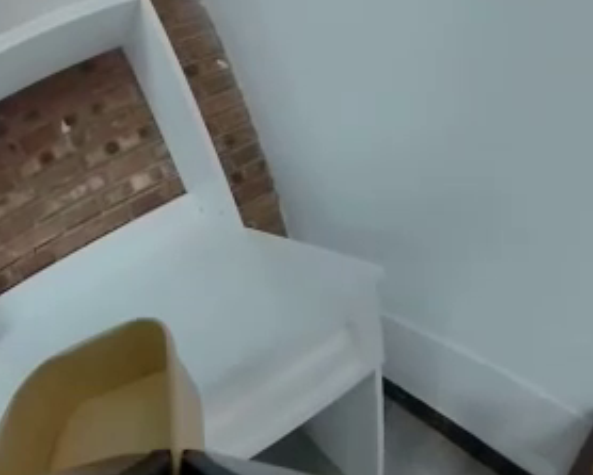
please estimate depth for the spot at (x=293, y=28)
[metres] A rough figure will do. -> 0.76
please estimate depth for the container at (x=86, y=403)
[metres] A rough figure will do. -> 0.14
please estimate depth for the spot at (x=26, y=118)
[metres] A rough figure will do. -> 0.64
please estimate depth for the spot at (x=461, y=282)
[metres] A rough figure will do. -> 0.73
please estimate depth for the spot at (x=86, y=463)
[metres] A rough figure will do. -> 0.11
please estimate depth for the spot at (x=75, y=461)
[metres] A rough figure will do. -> 0.11
